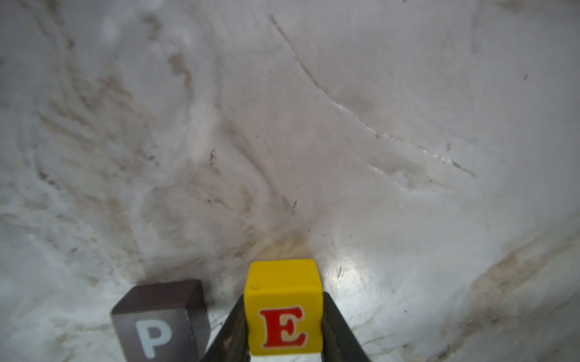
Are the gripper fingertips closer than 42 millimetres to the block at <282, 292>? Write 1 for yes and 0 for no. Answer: 1
